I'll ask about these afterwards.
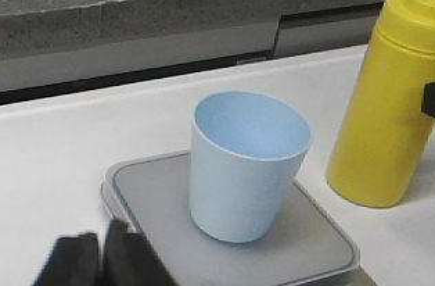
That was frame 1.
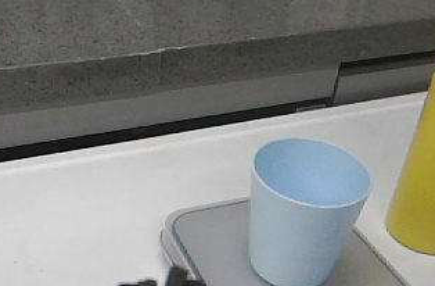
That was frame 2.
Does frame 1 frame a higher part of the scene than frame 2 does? No.
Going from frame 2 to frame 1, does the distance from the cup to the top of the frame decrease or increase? Decrease.
